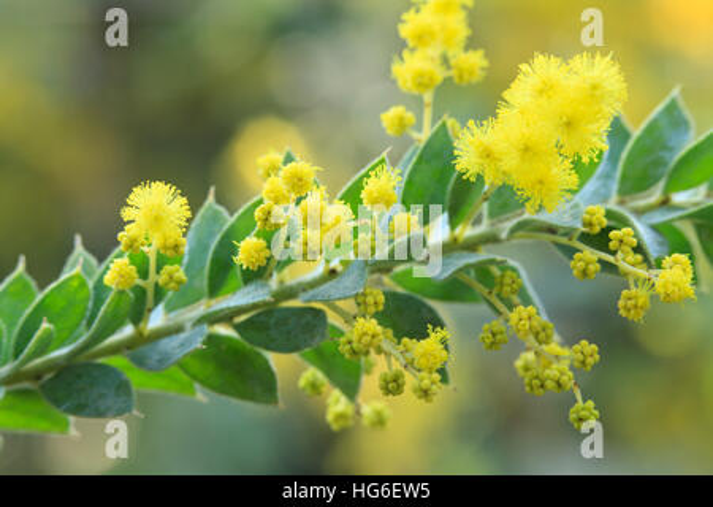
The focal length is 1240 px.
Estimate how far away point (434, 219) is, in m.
0.19
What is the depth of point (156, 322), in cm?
20.0
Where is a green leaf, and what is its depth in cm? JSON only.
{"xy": [198, 254], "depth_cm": 20.4}
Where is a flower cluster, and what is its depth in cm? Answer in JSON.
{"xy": [545, 127], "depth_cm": 17.5}
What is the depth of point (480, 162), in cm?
17.9
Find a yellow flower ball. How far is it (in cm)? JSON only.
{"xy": [381, 187], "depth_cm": 18.1}
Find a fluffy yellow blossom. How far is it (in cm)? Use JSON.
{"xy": [157, 211], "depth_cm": 18.2}
